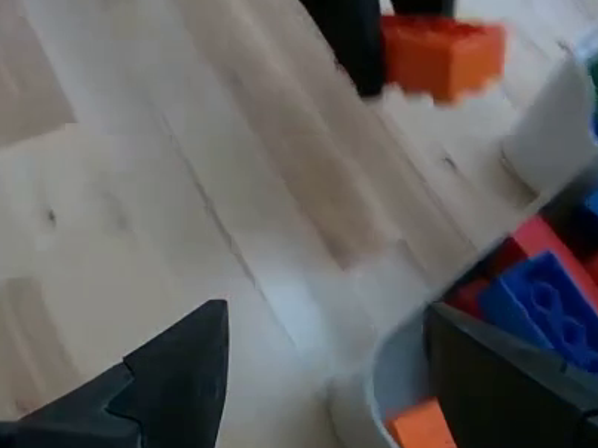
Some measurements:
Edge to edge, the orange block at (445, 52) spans 4 cm.
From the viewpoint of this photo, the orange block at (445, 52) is 17 cm away.
